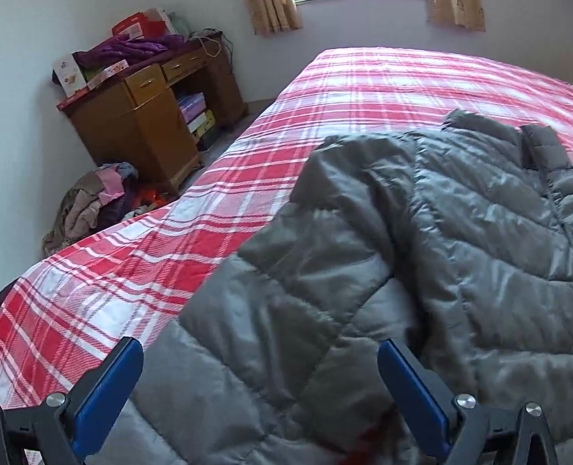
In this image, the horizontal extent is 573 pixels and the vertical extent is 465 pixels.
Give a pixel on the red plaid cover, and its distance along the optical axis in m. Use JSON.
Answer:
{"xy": [395, 88], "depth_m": 0.521}

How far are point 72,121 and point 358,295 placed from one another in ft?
5.880

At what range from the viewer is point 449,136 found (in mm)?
250

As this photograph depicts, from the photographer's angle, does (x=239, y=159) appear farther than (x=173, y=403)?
Yes

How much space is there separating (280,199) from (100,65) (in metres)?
1.469

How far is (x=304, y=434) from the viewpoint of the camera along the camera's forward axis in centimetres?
12.0

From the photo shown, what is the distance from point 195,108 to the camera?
1.617 metres

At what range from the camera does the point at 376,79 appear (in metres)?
0.594

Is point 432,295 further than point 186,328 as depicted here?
No

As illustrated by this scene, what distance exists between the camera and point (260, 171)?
0.355 meters

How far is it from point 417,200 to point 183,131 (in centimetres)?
156.0

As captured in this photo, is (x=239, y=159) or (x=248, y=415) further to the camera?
(x=239, y=159)

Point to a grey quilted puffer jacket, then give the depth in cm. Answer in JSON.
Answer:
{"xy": [486, 239], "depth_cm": 15.5}

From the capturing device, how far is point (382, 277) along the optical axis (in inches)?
6.34

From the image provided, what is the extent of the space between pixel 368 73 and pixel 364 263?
67.5 cm

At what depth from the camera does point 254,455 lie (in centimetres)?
11.5

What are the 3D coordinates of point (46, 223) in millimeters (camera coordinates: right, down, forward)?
(-1288, -88, 1133)

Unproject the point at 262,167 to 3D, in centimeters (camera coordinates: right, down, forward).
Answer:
(-3.0, -8.5, 36.2)

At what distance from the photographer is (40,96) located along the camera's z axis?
97.7 cm

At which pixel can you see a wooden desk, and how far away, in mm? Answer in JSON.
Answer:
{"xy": [146, 125], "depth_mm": 1213}
